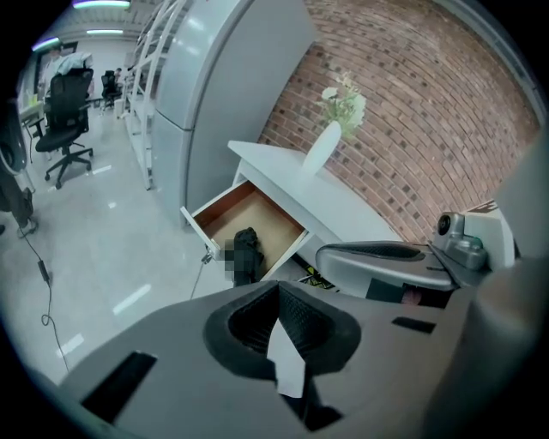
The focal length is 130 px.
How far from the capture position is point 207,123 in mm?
459

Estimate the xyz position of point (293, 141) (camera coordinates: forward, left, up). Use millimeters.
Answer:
(790, -124, 516)

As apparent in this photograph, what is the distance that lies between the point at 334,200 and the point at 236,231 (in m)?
0.36

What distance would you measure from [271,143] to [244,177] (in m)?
0.58

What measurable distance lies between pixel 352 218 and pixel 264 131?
0.85 metres

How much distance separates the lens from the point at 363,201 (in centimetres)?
69.3

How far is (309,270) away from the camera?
1.06m

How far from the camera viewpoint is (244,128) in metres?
0.65

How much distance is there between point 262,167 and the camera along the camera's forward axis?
307mm

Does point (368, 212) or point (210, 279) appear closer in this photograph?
point (368, 212)

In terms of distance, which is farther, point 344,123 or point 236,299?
point 344,123

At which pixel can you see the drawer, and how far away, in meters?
(250, 209), 0.519 meters

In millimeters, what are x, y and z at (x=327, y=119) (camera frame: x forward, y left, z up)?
(406, -198, 377)

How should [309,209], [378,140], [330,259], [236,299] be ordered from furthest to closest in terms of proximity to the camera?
[378,140] > [309,209] > [330,259] > [236,299]

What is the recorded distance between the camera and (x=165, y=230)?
2.432 ft

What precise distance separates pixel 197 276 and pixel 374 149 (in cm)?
127.2

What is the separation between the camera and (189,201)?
70.0cm

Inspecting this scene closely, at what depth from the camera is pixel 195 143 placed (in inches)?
19.07
